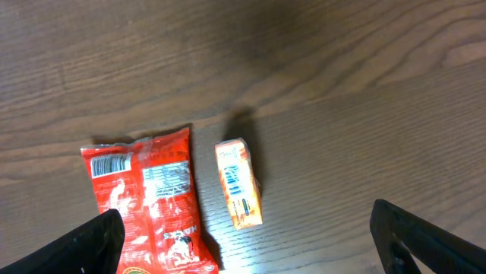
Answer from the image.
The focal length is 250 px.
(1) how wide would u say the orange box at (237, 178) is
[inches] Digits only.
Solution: 1.1
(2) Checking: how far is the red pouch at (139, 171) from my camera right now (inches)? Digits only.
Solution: 9.1
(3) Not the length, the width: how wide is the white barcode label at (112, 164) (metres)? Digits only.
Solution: 0.019
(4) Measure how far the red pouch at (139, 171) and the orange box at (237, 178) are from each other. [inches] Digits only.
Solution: 3.8
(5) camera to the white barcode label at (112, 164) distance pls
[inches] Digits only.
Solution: 9.3
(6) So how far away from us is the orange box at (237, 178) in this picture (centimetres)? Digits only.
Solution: 20.8
